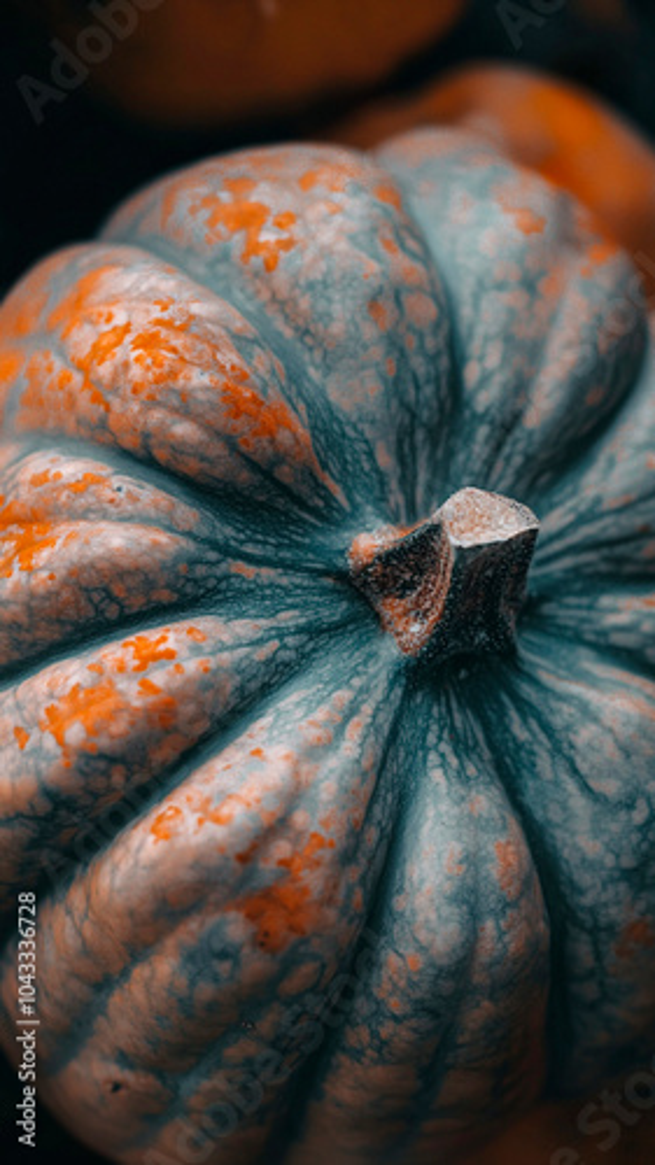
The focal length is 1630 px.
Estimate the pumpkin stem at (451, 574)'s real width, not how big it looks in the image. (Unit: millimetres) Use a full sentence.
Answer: In reality, the pumpkin stem at (451, 574) is 29 mm wide.
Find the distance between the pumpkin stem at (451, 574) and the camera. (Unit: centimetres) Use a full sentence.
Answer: From the viewpoint of this photo, the pumpkin stem at (451, 574) is 33.3 cm away.
